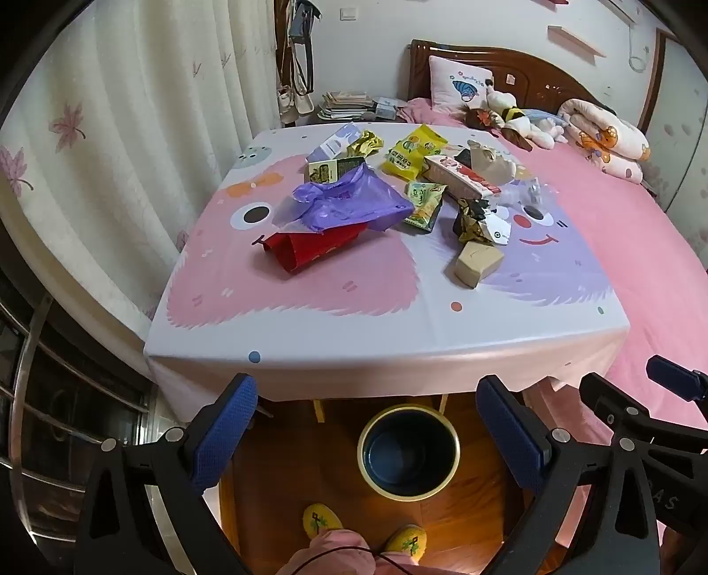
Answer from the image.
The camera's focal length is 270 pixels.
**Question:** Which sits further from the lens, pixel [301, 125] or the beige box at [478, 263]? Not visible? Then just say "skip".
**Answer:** pixel [301, 125]

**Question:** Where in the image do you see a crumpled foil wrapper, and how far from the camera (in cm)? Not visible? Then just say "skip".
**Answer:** [476, 219], 29.0 cm

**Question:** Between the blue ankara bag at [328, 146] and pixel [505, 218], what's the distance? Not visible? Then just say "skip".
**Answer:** skip

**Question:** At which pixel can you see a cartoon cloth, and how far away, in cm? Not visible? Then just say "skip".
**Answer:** [336, 327], 25.9 cm

